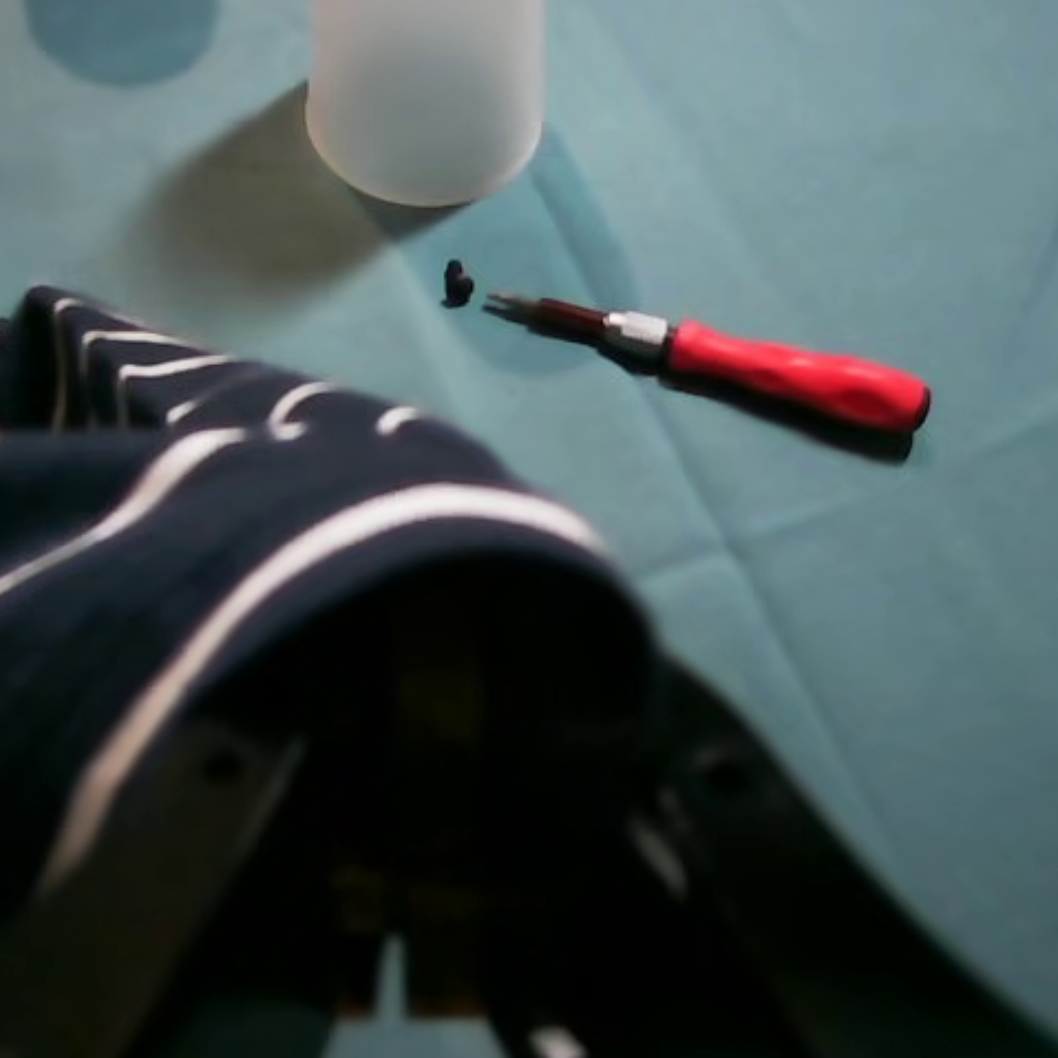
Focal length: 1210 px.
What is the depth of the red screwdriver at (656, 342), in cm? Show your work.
True span ≈ 14.3 cm
Opposite edges: (488, 300), (925, 409)
Span in the image = √((925 − 488)² + (409 − 300)²) = 450 px
Depth = focal length × true span ÷ span in the image = 1210 × 14.3 ÷ 450 = 38.5 cm
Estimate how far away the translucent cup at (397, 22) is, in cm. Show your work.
True span ≈ 7.4 cm
Opposite edges: (311, 21), (545, 24)
Span in the image = √((545 − 311)² + (24 − 21)²) = 234 px
Depth = focal length × true span ÷ span in the image = 1210 × 7.4 ÷ 234 = 38.3 cm
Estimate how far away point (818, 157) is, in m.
0.434
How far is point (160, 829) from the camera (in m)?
0.079
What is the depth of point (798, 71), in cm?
45.0
